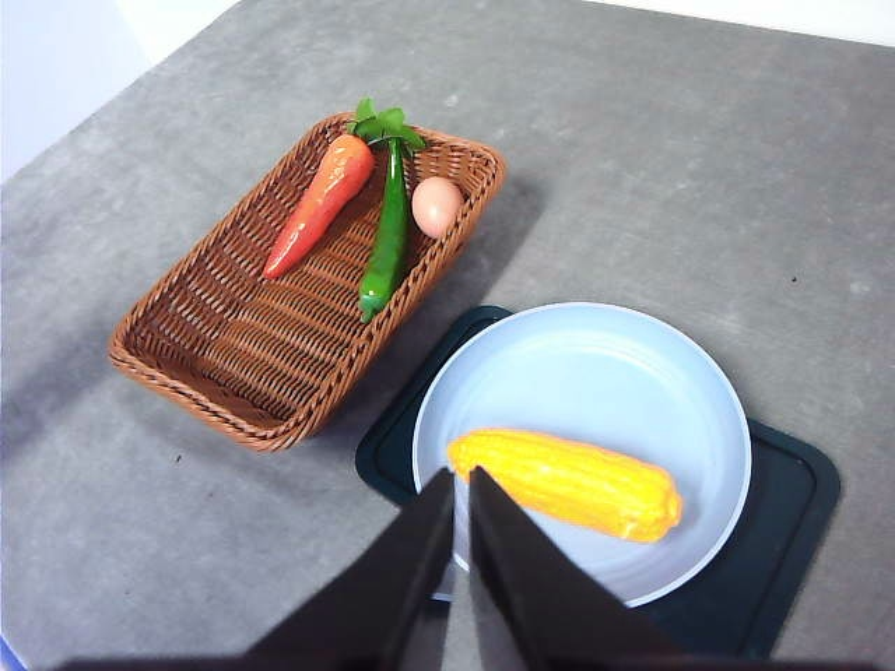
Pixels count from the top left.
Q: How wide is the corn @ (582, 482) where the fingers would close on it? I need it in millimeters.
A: About 43mm.
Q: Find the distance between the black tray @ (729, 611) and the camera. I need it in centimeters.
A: About 33.7cm.
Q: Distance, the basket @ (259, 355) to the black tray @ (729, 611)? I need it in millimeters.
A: About 361mm.
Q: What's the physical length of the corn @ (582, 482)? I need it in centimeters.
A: About 13.6cm.
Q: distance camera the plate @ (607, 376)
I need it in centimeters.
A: About 42.4cm.
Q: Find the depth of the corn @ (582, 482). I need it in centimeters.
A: About 34.5cm.
